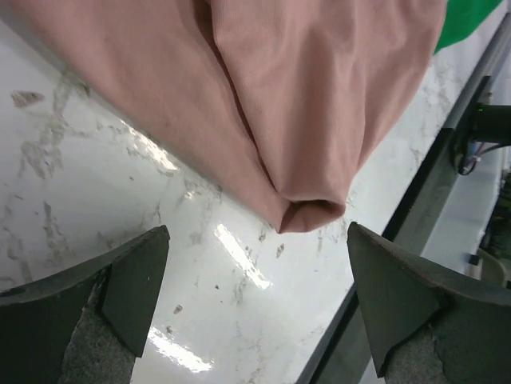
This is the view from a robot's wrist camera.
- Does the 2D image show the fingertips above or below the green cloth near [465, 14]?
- Below
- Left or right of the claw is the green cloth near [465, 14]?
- Right
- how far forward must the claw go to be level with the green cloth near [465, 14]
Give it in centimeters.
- Roughly 25.3 centimetres
